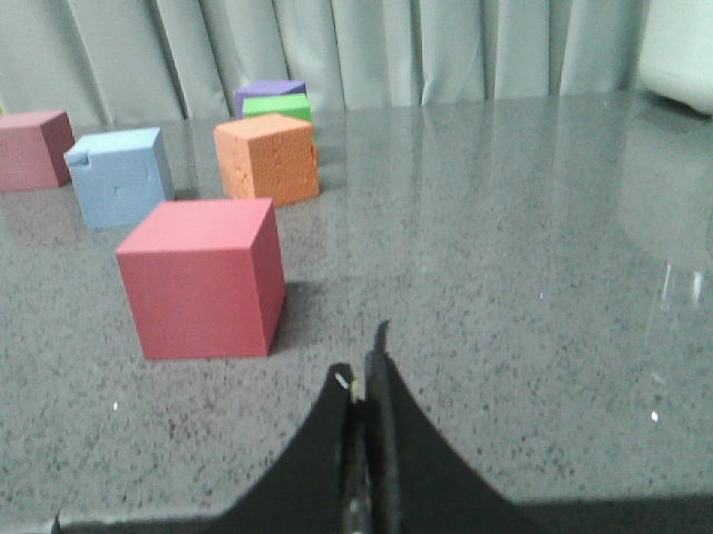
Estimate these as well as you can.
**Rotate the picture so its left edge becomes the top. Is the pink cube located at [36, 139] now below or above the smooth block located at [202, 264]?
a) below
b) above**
b) above

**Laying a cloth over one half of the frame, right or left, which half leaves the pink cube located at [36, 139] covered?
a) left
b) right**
a) left

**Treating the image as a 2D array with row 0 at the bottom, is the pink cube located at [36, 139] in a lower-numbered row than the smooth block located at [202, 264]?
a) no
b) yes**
a) no

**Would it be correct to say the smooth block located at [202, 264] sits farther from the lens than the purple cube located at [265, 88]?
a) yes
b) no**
b) no

